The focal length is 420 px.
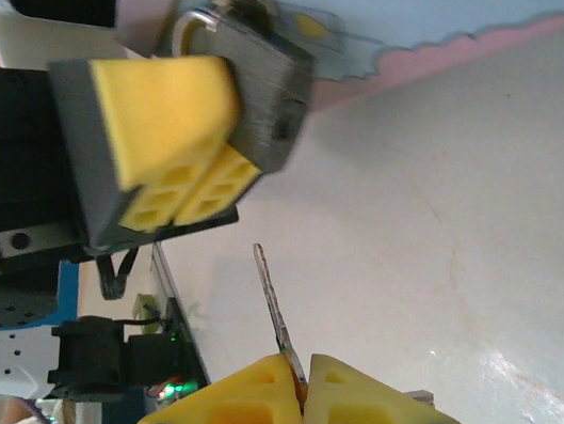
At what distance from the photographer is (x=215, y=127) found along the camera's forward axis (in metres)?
0.108

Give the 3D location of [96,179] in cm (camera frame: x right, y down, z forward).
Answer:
(-5.3, -0.9, 12.2)

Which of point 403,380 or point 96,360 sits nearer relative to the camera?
point 403,380

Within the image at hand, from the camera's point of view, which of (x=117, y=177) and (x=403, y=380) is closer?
(x=117, y=177)

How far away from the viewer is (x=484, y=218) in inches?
5.54

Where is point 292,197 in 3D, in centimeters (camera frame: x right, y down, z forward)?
(0.7, -1.0, 27.7)

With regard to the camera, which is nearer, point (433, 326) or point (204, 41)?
point (204, 41)

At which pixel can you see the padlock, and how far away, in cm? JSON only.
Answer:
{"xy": [267, 79], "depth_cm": 9.9}

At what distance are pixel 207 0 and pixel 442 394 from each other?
152 millimetres

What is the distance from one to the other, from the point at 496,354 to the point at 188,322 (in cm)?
44.6

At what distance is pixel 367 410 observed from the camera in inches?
2.76

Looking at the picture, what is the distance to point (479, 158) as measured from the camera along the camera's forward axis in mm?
145

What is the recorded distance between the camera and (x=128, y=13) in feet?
0.428

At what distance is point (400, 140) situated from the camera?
0.183 metres

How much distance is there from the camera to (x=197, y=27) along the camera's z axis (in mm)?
112

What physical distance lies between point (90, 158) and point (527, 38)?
5.48 inches

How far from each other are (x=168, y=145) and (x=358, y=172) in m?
0.122

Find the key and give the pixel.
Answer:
(273,298)

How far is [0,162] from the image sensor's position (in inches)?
5.48
